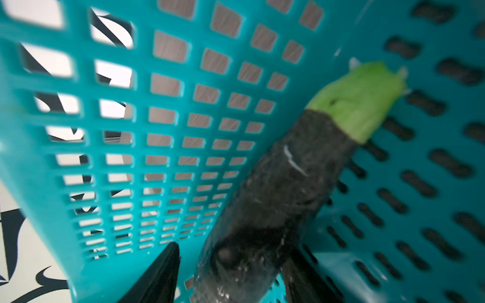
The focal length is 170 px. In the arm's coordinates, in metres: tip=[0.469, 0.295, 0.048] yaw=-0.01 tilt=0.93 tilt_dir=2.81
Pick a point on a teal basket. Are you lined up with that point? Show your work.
Teal basket: pixel (386, 219)
Going straight down, the gripper lands at: (234, 249)
Gap right in the image ~ 0.055 m
Gap up in the image ~ 0.037 m
Image right, in the arm's axes = (cos(yaw), sin(yaw)) = (cos(-0.01), sin(-0.01)) = (1.000, -0.010)
Image up, in the arm's axes = (-sin(yaw), cos(yaw)) = (0.010, 1.000)
Move = gap right * image right + gap up * image up = 0.055 * (1.000, -0.010) + 0.037 * (0.010, 1.000) = (0.055, 0.036) m
New position = tip + move = (0.469, 0.295) + (0.055, 0.036) = (0.524, 0.331) m
Distance to move = sqrt(0.055**2 + 0.036**2) = 0.066 m
Lined up (within 0.02 m)? 0.066 >= 0.02, so no
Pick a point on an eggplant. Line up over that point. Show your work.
Eggplant: pixel (231, 264)
Going straight down, the gripper lands at: (234, 249)
Gap right in the image ~ 0.018 m
Gap up in the image ~ 0.014 m (measured parallel to the ground, though from here the point appears below the landing spot)
Image right, in the arm's axes = (cos(yaw), sin(yaw)) = (cos(-0.01), sin(-0.01)) = (1.000, -0.010)
Image up, in the arm's axes = (-sin(yaw), cos(yaw)) = (0.010, 1.000)
Move = gap right * image right + gap up * image up = 0.018 * (1.000, -0.010) + 0.014 * (0.010, 1.000) = (0.018, 0.014) m
New position = tip + move = (0.469, 0.295) + (0.018, 0.014) = (0.487, 0.309) m
Distance to move = sqrt(0.018**2 + 0.014**2) = 0.023 m
Already lined up (within 0.02 m)? 0.023 >= 0.02, so no
